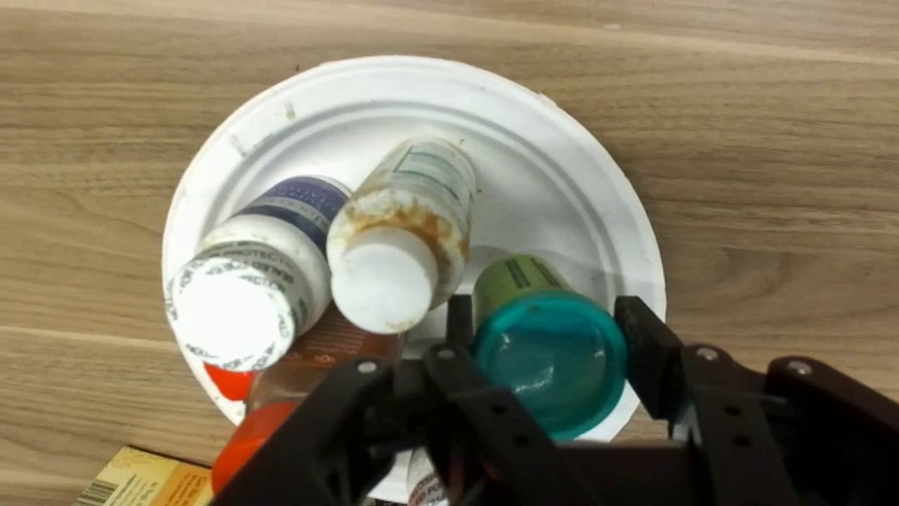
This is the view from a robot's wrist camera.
So in this shot, is the white bottle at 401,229 right or left of the white plate at 560,211?
=> left
Compared to the teal lid, is the white bottle more to the left or to the right in this photo?
=> left
Is the white bottle narrow enough for a parallel gripper with a 5.2 centimetres stroke?
=> yep
which way does the teal lid move in the image to get to the white bottle, up or down?
=> up
depth check: moving the white bottle to the white plate at 560,211, does it go closer to the camera or farther from it?
=> farther
What vertical direction in the picture is the teal lid from the white plate at 560,211, up or down?
=> down
